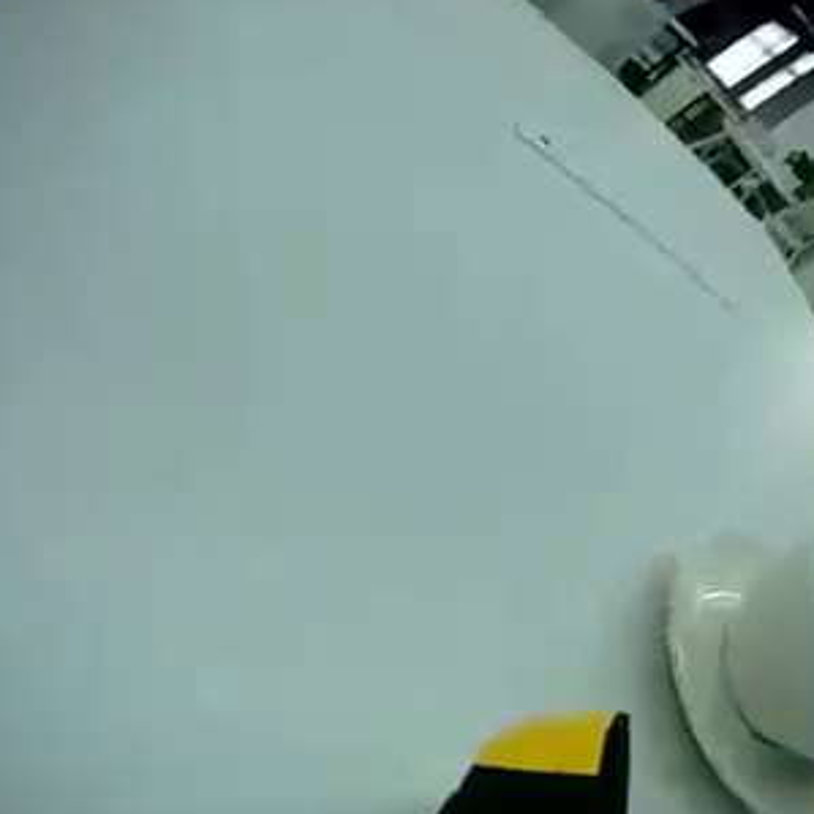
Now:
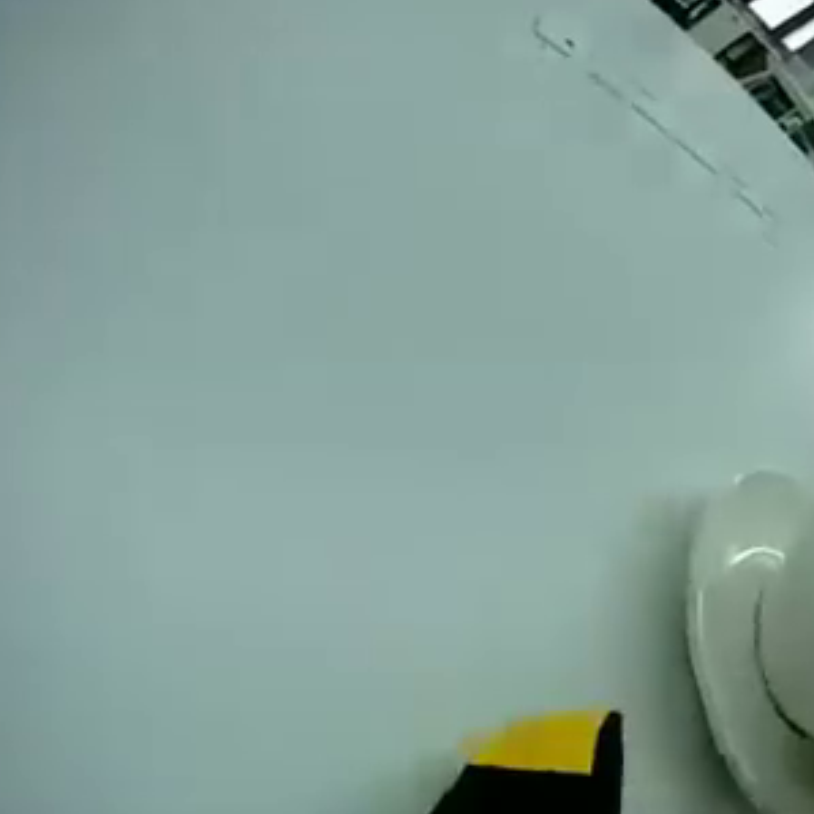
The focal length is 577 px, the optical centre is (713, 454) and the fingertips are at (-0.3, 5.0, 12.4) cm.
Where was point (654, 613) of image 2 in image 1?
[642, 659]
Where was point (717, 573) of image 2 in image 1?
[690, 616]
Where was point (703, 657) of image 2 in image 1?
[687, 686]
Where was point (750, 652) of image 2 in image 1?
[721, 681]
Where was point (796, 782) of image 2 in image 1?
[779, 792]
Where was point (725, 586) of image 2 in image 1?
[697, 627]
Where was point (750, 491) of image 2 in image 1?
[719, 549]
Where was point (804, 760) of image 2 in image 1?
[779, 781]
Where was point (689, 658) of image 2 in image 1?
[675, 687]
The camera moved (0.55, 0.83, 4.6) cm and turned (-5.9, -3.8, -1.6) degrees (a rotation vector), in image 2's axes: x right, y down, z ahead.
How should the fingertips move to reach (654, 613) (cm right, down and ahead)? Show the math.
Match in image 1: (642, 659)
Lens distortion: too large to triangulate
Depth ≈ 17.3 cm
Right of the camera = (x - centre x) × depth / focal length = (654 - 713) × 17.3 / 577 = -1.8 cm
Down from the camera = (y - centre y) × depth / focal length = (613 - 454) × 17.3 / 577 = 4.8 cm
Offset = (right, down, depth) - fingertips = (-1.8, 4.8, 17.3) - (-0.3, 5.0, 12.4) = (-1.5, -0.2, 4.9) cm
Between the fingers? no
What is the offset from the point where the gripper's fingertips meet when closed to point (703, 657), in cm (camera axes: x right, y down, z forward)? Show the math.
Match in image 1: (687, 686)
Lens distortion: too large to triangulate
Depth ≈ 16.0 cm
Right of the camera ≈ -0.3 cm
Down from the camera ≈ 5.9 cm
Offset = (right, down, depth) - fingertips = (-0.3, 5.9, 16.0) - (-0.3, 5.0, 12.4) = (0.0, 0.9, 3.6) cm
Between the fingers? no
